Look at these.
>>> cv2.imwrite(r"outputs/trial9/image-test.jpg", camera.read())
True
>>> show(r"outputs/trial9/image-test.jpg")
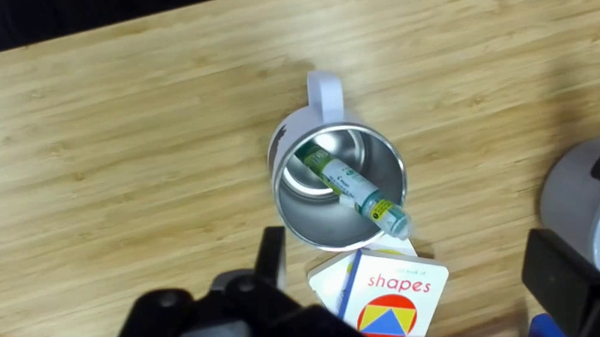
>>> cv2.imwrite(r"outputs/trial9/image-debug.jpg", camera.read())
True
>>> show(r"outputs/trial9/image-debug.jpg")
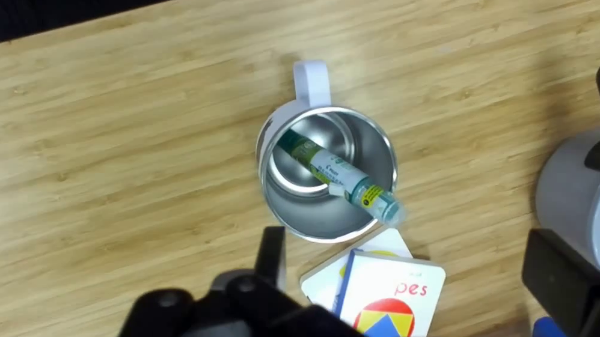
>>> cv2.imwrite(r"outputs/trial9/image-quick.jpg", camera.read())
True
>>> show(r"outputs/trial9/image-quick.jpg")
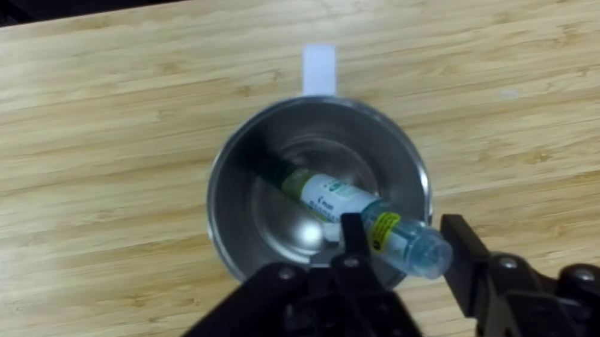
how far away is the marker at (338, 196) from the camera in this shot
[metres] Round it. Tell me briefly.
About 0.17 meters.

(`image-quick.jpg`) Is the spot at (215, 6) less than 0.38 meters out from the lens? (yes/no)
yes

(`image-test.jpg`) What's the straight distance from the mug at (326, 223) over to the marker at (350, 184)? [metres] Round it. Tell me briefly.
Around 0.05 meters.

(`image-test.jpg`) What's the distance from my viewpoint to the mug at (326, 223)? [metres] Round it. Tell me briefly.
Maybe 0.33 meters.

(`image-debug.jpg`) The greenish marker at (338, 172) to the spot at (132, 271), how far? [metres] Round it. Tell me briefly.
I'd say 0.20 meters.

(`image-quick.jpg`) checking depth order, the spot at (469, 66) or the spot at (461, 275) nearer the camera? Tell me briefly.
The spot at (461, 275) is nearer the lens.

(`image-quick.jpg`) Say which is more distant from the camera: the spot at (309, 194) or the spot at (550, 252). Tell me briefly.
The spot at (550, 252), it's more distant.

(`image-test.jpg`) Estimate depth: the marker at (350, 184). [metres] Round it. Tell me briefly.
About 0.30 meters from the camera.

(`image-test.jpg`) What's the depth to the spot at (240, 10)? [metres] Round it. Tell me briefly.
About 0.34 meters from the camera.

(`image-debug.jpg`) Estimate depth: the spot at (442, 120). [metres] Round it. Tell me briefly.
The depth is 0.38 meters.

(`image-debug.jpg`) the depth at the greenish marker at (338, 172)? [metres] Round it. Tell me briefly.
Close to 0.29 meters.

